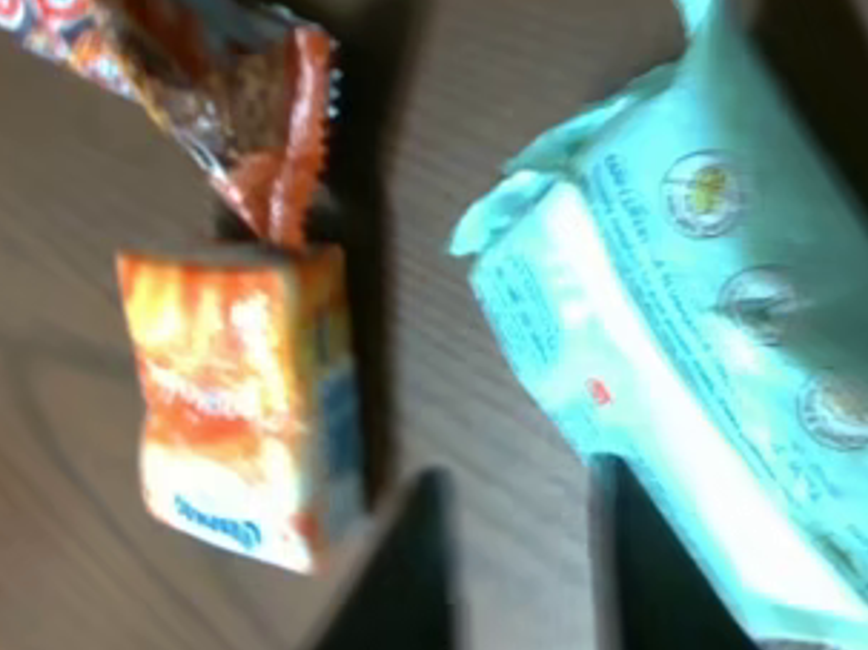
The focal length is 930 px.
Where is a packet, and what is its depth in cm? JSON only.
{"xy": [236, 316], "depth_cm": 20.5}
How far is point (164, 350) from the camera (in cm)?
21.7
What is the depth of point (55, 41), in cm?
23.1
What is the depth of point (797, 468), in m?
0.14
